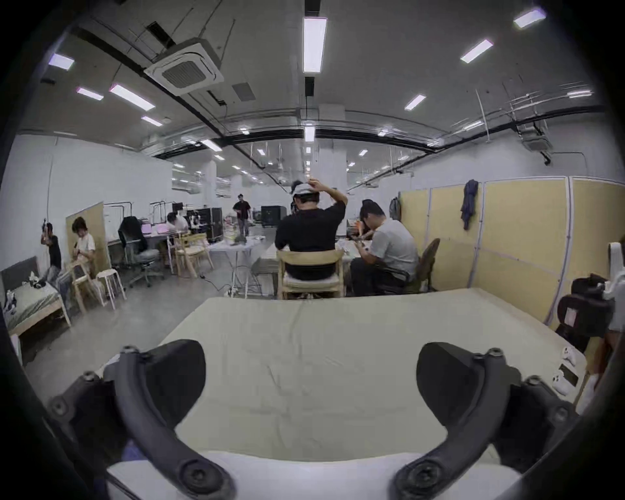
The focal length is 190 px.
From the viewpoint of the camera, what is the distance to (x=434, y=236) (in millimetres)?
2139

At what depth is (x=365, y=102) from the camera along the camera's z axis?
17.309ft

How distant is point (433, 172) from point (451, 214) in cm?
738.5

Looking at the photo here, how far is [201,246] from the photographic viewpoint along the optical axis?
3.02 m

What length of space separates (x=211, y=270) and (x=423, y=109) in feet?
28.25

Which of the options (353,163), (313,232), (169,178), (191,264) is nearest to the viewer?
(313,232)

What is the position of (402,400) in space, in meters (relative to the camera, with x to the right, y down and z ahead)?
(0.264, 0.441, 0.384)

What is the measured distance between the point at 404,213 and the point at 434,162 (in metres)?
6.64

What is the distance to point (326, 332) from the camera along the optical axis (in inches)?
29.76

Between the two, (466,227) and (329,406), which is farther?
(466,227)

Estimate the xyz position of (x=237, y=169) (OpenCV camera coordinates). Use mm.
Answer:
(-3673, -3985, 8049)

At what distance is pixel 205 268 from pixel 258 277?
170.7cm

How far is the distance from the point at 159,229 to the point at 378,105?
7.87 metres

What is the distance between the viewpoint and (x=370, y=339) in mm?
691

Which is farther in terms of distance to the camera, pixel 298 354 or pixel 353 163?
pixel 353 163

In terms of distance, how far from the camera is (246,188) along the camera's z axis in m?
8.51

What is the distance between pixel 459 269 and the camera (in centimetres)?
163.5

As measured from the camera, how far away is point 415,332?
2.300ft

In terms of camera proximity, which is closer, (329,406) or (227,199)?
(329,406)

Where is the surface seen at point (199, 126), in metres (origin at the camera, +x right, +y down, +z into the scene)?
(-3.981, -4.378, 4.755)

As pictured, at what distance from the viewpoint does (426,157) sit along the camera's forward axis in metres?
7.19

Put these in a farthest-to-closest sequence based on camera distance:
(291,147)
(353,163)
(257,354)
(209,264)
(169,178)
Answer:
(353,163) → (291,147) → (169,178) → (209,264) → (257,354)

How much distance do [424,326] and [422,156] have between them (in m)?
8.42
